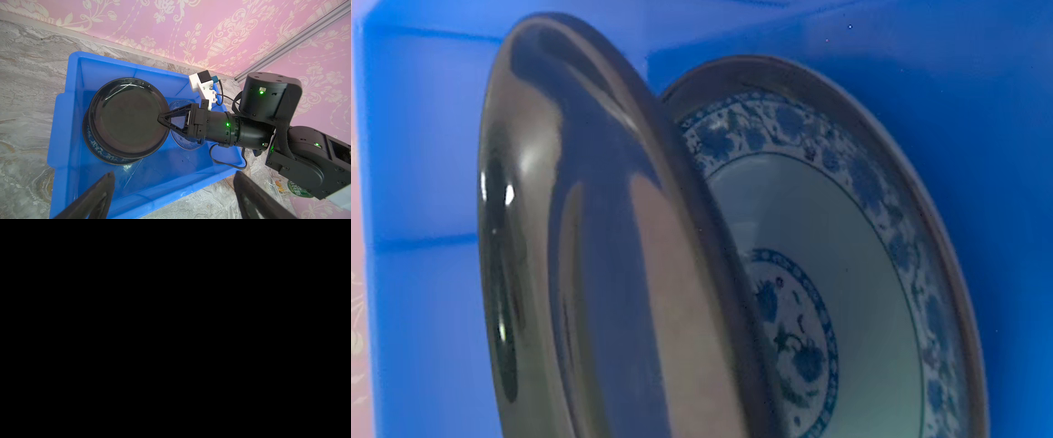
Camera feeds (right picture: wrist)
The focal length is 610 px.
range to the teal patterned plate at [861, 274]: 14.9 cm.
farther from camera (the spot at pixel [798, 288] vs the spot at pixel [446, 330]): The spot at pixel [446, 330].
Distance (the teal patterned plate at [861, 274], the spot at pixel [798, 288]): 2.3 cm.
closer one (the spot at pixel [526, 227], the spot at pixel [1000, 210]): The spot at pixel [1000, 210].
Distance (the spot at pixel [446, 330], the spot at pixel [1000, 210]): 17.2 cm.
farther from viewpoint the spot at pixel [1029, 191] vs the spot at pixel [423, 210]: The spot at pixel [423, 210].
the spot at pixel [399, 30] z-depth: 19.2 cm.
spatial distance the spot at pixel [526, 227] to the spot at pixel [399, 30]: 6.9 cm.
